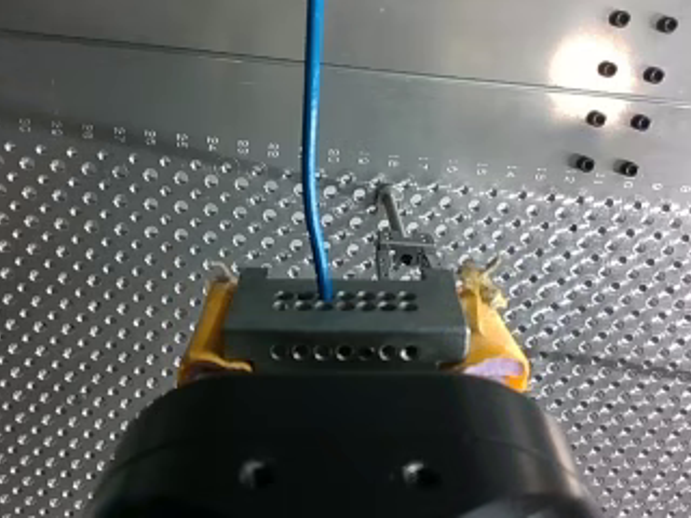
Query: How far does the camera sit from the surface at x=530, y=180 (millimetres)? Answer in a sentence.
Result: The surface at x=530, y=180 sits 459 mm from the camera.
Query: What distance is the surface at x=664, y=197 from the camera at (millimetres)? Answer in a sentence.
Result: The depth of the surface at x=664, y=197 is 463 mm.
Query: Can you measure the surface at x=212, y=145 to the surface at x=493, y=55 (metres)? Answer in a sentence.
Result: The surface at x=493, y=55 lies at a distance from the surface at x=212, y=145 of about 0.198 m.
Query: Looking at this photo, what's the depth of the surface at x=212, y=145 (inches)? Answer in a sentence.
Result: Along the camera's viewing axis, the surface at x=212, y=145 is 17.8 in out.
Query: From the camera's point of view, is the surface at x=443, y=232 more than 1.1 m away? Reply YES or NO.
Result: NO
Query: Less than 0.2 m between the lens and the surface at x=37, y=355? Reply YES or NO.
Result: NO
